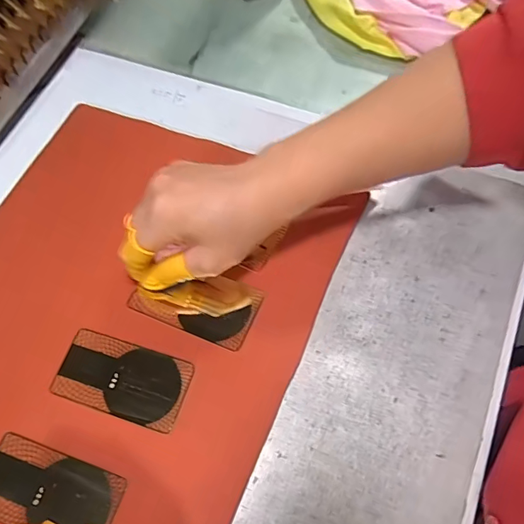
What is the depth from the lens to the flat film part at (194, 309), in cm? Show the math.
Opposite edges: (136, 286), (247, 334)
True size across the line of sight ≈ 8.4 cm
Size in pixels = √((247 − 136)² + (334 − 286)²) = 121 px
Focal length ≈ 460 px
Depth = focal length × true size ÷ size in pixels = 460 × 8.4 ÷ 121 = 31.9 cm
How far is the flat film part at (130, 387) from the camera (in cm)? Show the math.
Opposite edges: (64, 357), (183, 401)
True size across the line of sight ≈ 8.2 cm
Size in pixels = √((183 − 64)² + (401 − 357)²) = 127 px
Depth = focal length × true size ÷ size in pixels = 460 × 8.2 ÷ 127 = 29.7 cm
